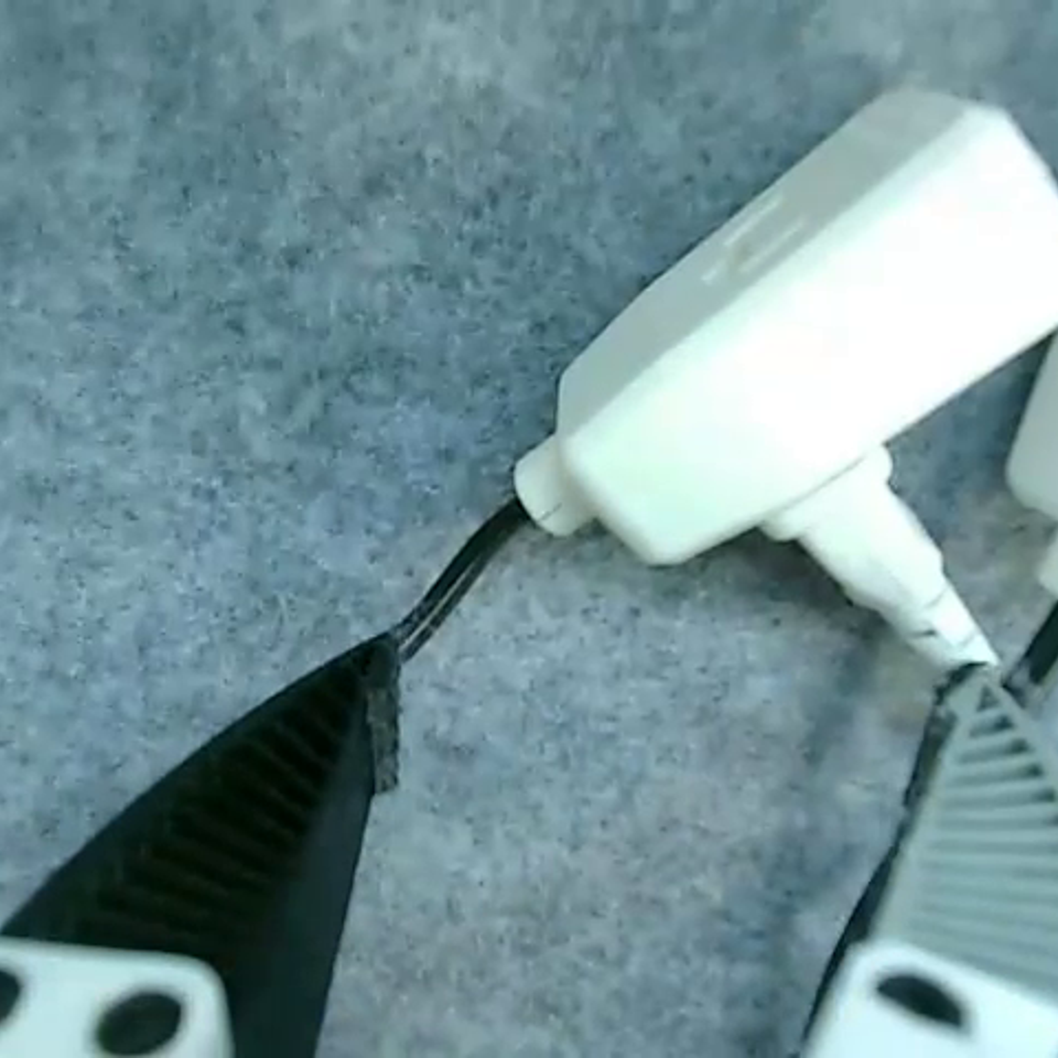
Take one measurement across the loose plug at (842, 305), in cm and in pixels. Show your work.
Actual size ≈ 4.4 cm
Edges: (766, 531), (916, 91)
Size in pixels = √((916 - 766)² + (531 - 91)²) = 465 px
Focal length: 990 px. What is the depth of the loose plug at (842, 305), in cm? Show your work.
Distance from the camera = focal length × actual size / size in pixels = 990 × 4.4 / 465 = 9.4 cm
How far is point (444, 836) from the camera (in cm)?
14.2
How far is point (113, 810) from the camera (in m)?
0.145
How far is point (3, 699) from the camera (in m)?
0.141
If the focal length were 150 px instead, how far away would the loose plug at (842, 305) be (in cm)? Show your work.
Distance from the camera = focal length × actual size / size in pixels = 150 × 4.4 / 465 = 1.4 cm
